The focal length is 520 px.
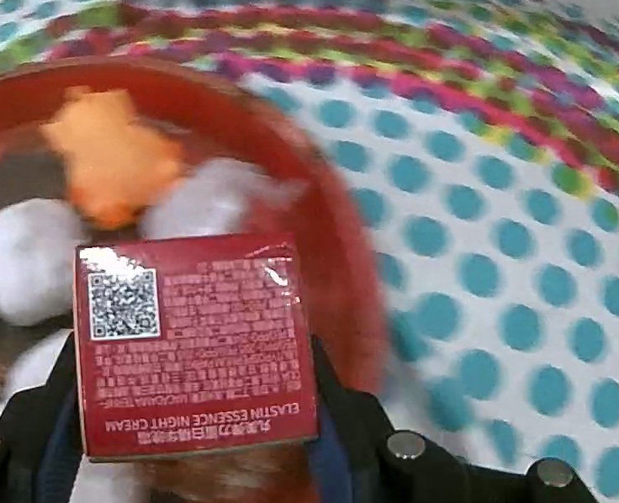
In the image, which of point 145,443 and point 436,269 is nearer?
point 145,443

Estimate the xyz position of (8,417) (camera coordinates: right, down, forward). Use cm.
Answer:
(-4.9, 3.0, 7.4)

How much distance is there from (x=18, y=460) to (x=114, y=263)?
41mm

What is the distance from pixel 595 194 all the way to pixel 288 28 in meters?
0.24

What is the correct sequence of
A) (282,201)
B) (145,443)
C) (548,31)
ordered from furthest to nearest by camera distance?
(548,31)
(282,201)
(145,443)

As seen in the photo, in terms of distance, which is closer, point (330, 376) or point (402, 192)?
point (330, 376)

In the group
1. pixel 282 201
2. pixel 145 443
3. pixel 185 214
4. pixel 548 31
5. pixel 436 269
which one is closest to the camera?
pixel 145 443

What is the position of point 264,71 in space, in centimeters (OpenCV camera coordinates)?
(-2.7, -11.6, 32.1)

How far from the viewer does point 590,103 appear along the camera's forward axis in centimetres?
33.1

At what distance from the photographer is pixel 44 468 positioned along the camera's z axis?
66 mm

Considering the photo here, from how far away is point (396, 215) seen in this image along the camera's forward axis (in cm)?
27.0

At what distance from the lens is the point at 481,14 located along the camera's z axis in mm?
380

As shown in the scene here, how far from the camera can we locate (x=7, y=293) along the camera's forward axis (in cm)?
18.9

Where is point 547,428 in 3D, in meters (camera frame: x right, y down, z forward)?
(0.113, 0.082, 0.212)

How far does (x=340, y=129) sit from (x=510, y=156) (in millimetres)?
107

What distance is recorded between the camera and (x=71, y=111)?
0.787ft

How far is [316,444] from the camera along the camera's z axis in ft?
0.31

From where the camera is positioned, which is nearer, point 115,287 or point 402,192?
point 115,287

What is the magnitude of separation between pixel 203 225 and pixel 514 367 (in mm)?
157

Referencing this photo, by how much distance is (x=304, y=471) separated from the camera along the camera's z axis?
19.7cm

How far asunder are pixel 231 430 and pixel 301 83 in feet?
0.89

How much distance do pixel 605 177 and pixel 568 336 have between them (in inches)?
4.77

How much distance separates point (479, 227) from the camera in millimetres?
269
